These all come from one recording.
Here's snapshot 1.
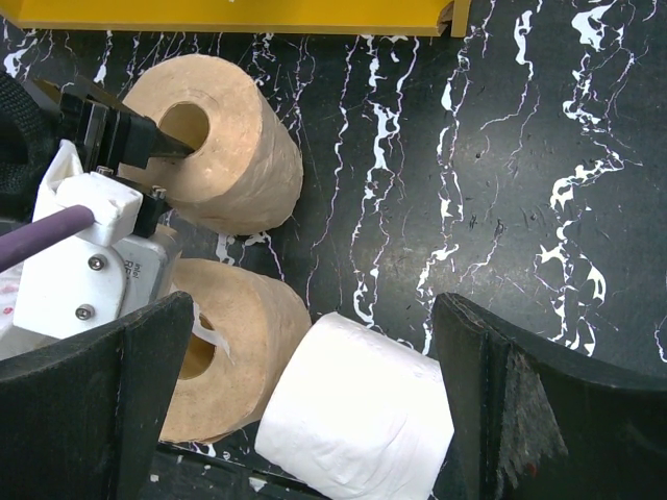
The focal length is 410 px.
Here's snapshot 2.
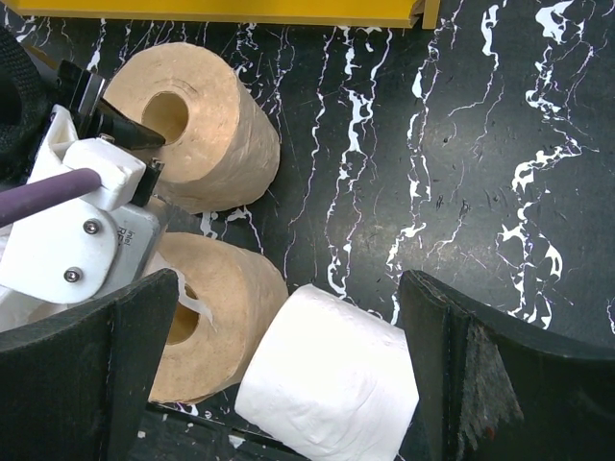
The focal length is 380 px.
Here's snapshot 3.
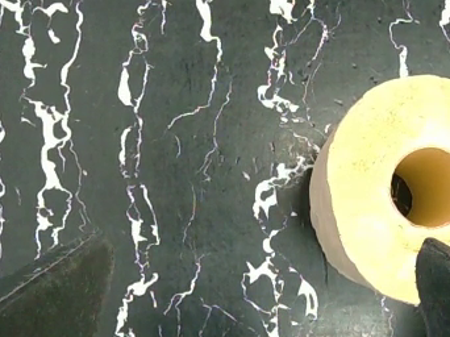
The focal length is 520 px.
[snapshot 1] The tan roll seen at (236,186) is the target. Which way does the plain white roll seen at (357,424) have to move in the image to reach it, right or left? left
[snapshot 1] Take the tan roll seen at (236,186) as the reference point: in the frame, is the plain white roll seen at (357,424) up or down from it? down
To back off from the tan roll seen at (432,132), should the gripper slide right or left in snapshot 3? left
